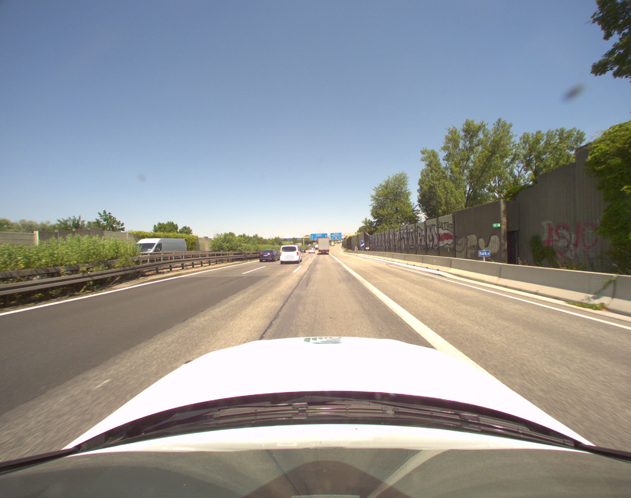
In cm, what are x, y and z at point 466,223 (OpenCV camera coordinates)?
(808, -129, 1299)

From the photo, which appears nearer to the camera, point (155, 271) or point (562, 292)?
point (562, 292)

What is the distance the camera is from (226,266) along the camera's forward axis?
21914mm

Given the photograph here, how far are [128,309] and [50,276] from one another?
5.43 metres

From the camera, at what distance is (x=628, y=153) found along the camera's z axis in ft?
20.6

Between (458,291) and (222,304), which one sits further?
(458,291)

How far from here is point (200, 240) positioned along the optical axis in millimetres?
58337

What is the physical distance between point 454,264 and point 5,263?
17.5 meters

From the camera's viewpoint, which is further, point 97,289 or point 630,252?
point 97,289

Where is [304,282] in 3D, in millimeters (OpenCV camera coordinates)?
(-726, 1559, 10809)

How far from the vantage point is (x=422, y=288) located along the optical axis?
28.3 feet

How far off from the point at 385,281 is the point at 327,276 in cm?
331

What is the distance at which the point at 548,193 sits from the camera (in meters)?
9.37

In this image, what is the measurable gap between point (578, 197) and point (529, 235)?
258 cm

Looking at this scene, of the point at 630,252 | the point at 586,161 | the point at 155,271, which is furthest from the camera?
the point at 155,271

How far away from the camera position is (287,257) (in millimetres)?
21819

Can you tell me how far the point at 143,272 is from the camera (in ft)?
42.7

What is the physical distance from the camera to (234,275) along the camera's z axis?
47.4ft

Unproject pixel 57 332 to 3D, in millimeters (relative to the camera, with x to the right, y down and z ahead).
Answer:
(-5253, 1676, 4720)

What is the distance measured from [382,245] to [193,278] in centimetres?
2416

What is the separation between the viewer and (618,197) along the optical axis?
6.58 m

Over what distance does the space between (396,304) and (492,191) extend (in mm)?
54791

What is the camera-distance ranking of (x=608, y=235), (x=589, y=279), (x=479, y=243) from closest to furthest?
(x=589, y=279)
(x=608, y=235)
(x=479, y=243)
